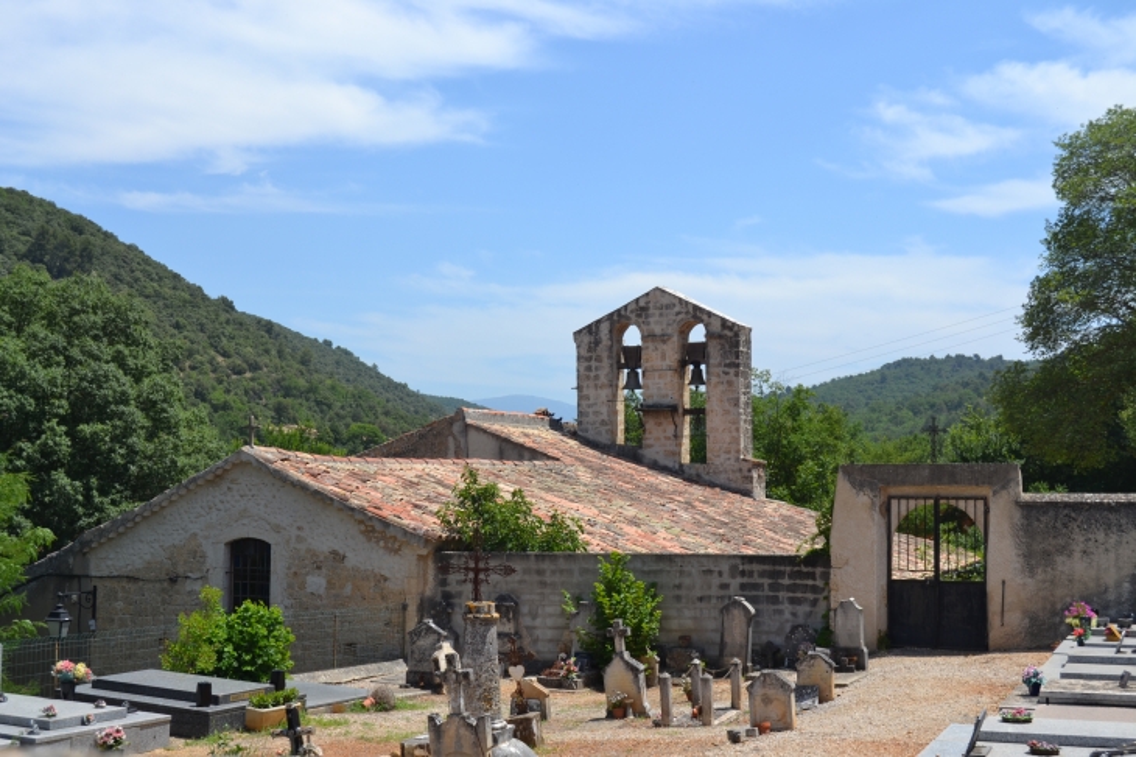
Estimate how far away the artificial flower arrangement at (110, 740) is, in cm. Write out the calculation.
Edges: (95, 738), (126, 738)
Real span ≈ 30.1 cm
Span in the image = 126 − 95 = 31 px
Focal length ≈ 1300 px
Depth = focal length × real span / span in the image = 1300 × 30.1 / 31 = 1262.3 cm
